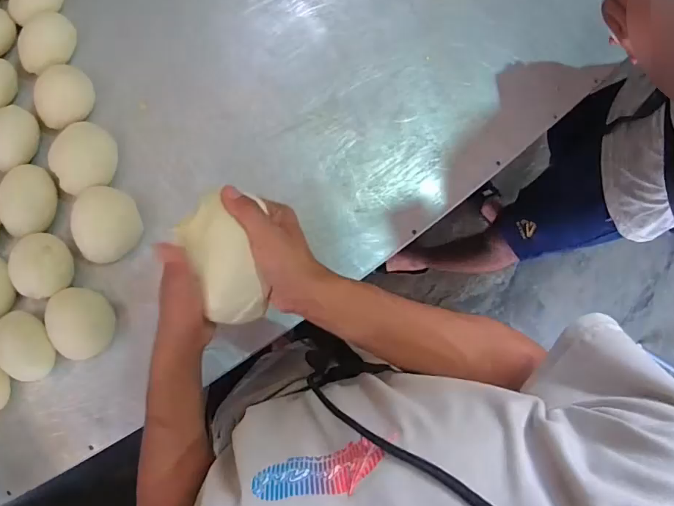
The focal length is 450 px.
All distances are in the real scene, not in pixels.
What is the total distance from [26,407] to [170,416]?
0.26 meters

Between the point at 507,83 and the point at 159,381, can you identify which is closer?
the point at 159,381

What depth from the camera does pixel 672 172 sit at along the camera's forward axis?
519 millimetres

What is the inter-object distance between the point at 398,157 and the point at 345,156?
0.225 feet

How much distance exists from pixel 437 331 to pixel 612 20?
0.43 metres

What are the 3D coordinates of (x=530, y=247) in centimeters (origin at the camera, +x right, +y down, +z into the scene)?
(38.1, -0.4, 83.3)

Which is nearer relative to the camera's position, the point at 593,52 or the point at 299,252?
the point at 299,252

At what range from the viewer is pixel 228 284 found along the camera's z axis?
1.213 ft

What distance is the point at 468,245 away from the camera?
1.06 metres

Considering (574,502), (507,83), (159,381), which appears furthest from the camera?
(507,83)

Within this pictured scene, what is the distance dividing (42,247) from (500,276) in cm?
131.6

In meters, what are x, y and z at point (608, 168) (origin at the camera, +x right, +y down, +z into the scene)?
(0.442, -0.124, 0.626)

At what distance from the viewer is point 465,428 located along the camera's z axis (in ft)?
0.76

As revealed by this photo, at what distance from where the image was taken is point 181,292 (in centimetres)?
35.5

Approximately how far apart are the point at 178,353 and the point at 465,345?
243 millimetres

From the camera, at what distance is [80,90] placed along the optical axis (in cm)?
46.8

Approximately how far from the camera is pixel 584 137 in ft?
2.24

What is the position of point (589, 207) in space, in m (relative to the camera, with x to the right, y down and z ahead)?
(0.433, -0.067, 0.682)

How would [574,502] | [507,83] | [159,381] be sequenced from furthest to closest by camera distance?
[507,83] → [159,381] → [574,502]

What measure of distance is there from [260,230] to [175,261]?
0.248 ft

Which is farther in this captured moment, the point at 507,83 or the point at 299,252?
the point at 507,83

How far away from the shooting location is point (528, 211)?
0.83m

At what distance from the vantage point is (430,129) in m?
0.57
